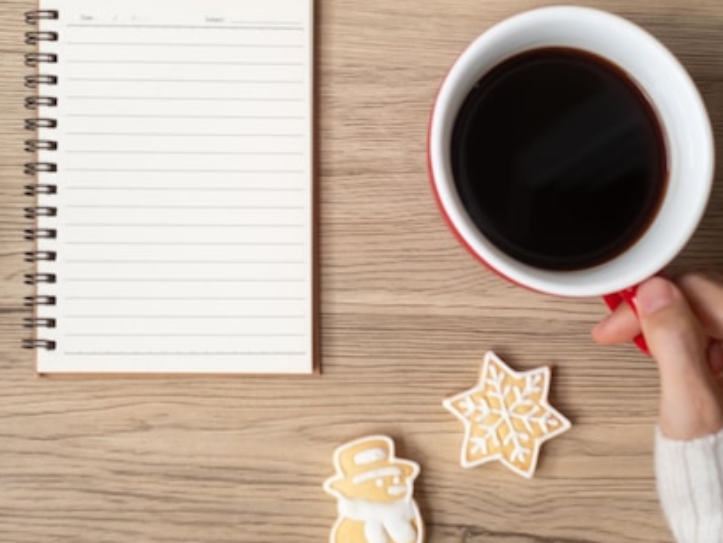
Estimate, in the real 3D scene, the distance from the white coffee cup at pixel (665, 105) to the spiral notebook at pixel (174, 181).
1. 61.2 inches
2. 30.3 inches
3. 7.5 inches
4. 15.0 inches
3
How long is the black spiral binding at pixel (32, 170), as best you can tell?
1. 14.4 inches
2. 24.0 inches
3. 5.2 inches
4. 8.6 inches
3
What's the camera's distance to the black spiral binding at pixel (32, 170)?
1. 33.0 inches
2. 23.0 inches
3. 16.1 inches
4. 47.2 inches
2
What does the white coffee cup at pixel (665, 105) measure across?
1. 11.2 inches
2. 6.8 inches
3. 18.6 inches
4. 4.1 inches
4
narrower than 1.1 inches, the star-shaped cookie at pixel (506, 416)?
1. No
2. Yes
1
The black spiral binding at pixel (32, 170) is how far from the star-shaped cookie at pixel (506, 416)?
1. 27.8 inches
2. 4.5 inches
3. 8.2 inches
4. 15.1 inches
3
